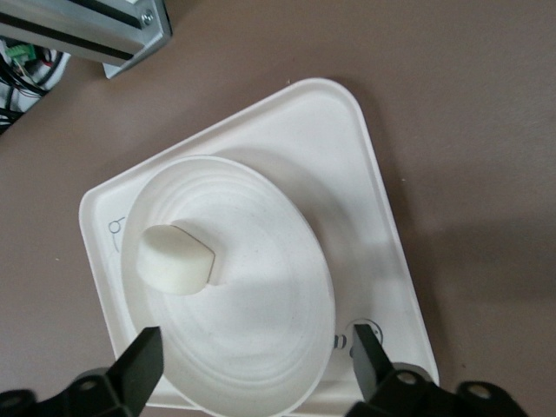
is the bun thinner than 0.9 in across
(Y/N) -> N.
Which is closer: the tray, the bun? -> The tray.
How far away from the viewer does the plate sit (inches)? -> 10.1 in.
